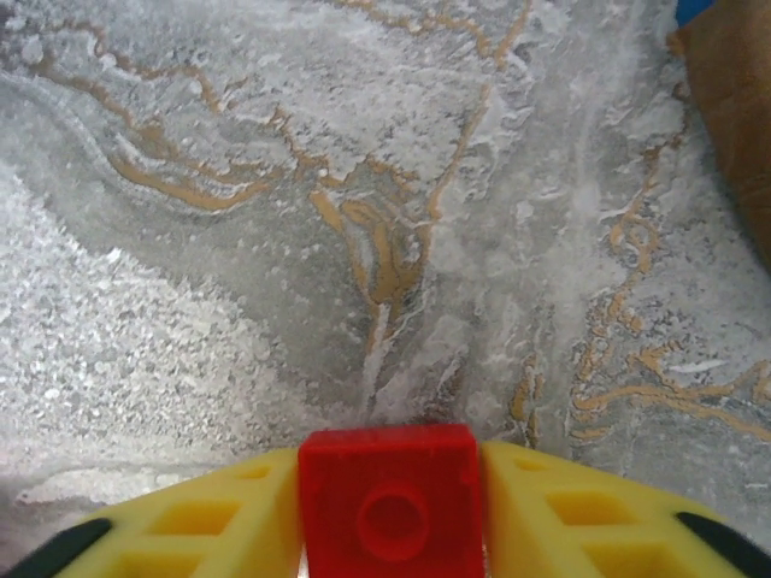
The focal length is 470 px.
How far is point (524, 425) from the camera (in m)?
0.095
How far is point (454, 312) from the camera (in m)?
0.096
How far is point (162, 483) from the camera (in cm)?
10.0
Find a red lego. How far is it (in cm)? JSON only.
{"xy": [389, 494], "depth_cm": 7.9}
